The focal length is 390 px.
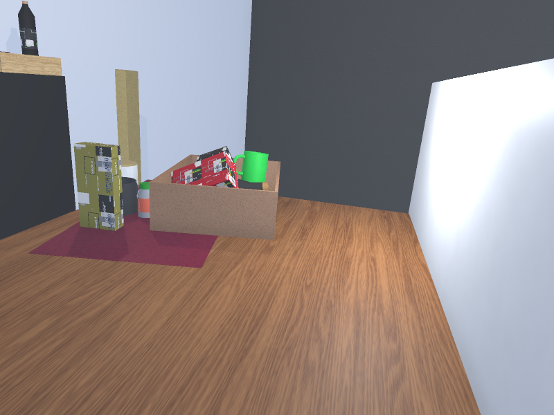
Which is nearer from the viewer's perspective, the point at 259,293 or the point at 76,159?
the point at 259,293

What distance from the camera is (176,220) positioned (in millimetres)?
920

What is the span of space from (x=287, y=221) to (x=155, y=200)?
0.36 m

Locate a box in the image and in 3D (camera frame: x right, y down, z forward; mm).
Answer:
(99, 185), at (-406, -50, 880)

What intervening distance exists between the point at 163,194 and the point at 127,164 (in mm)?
277

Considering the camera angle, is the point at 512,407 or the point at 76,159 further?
the point at 76,159

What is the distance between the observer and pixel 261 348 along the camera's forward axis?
0.54 metres

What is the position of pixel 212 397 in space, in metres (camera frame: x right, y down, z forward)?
(-0.075, 0.221, 0.449)

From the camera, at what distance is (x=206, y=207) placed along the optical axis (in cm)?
90.9

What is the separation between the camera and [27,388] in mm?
441

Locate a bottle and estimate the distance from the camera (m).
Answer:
(143, 200), 0.994 m

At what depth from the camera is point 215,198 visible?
902 mm

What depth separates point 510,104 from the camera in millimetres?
494

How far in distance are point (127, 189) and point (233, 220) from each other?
30.6 cm

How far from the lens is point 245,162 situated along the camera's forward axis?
3.871 feet

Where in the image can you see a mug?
(253, 166)

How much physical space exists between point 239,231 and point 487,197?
0.55 metres

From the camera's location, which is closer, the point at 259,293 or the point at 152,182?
the point at 259,293

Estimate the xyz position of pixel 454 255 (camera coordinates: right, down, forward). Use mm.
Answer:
(301, 82, 653)

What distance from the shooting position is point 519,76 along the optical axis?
0.48 meters
